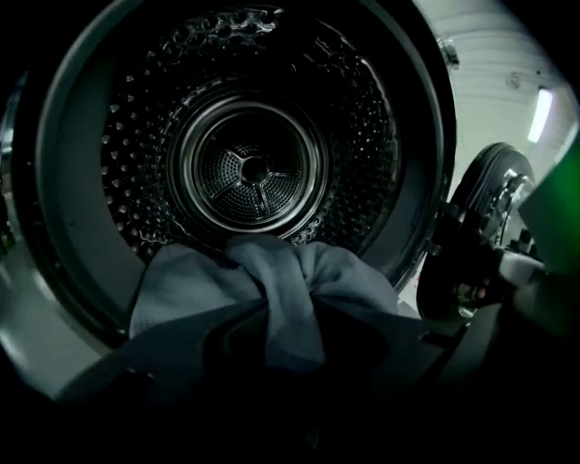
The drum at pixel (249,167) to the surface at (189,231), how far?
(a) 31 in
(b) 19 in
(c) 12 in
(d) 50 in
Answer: c
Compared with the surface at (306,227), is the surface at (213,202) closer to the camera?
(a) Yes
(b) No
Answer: a
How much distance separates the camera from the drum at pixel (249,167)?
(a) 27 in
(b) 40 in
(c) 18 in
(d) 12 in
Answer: c
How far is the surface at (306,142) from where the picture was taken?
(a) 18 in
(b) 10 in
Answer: a
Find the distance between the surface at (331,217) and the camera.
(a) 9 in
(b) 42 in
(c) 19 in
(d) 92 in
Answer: c
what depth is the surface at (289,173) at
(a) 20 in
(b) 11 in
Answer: a
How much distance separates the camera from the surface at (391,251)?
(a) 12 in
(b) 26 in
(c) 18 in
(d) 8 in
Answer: d
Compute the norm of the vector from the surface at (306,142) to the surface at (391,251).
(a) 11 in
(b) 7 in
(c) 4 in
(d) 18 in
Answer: d
